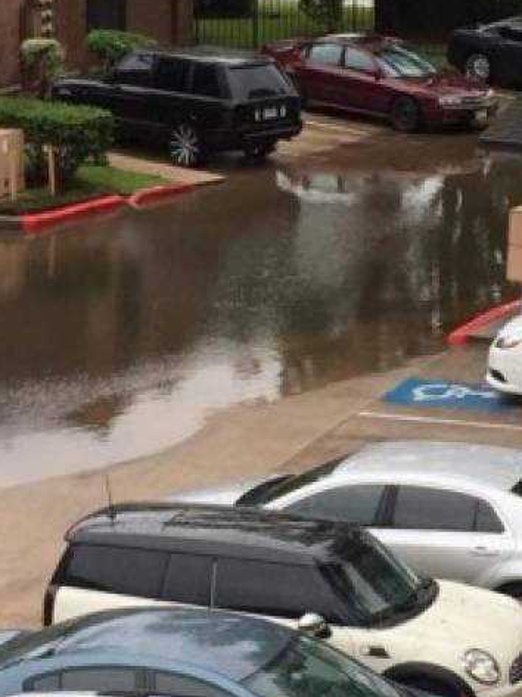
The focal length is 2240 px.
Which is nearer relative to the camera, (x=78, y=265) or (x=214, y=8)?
(x=78, y=265)

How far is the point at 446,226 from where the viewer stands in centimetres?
3121

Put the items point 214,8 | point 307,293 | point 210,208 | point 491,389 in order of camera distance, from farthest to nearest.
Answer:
point 214,8
point 210,208
point 307,293
point 491,389

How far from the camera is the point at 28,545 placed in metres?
18.1

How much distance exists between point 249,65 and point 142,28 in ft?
31.8

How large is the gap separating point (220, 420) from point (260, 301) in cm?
507

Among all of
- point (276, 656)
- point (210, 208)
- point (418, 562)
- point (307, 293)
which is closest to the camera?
point (276, 656)

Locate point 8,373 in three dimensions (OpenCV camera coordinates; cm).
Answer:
(-265, 26, 2346)

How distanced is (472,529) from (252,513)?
5.83 feet

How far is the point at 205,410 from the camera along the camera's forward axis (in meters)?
22.2

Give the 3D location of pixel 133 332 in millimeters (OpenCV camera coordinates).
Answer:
(-1432, -182, 25167)

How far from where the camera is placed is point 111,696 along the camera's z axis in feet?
33.3

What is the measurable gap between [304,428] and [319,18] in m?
29.5

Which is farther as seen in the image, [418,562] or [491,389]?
[491,389]

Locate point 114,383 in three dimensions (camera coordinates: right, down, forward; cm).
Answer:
(-151, 36, 2309)

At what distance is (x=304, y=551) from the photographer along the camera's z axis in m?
13.7

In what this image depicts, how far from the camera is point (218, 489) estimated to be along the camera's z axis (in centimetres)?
1708

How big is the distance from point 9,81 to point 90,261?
1154cm

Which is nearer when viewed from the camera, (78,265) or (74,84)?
(78,265)

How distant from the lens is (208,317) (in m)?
25.9

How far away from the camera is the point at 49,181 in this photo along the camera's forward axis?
3169 centimetres

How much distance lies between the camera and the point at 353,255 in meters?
29.2

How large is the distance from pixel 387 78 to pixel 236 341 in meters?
14.9
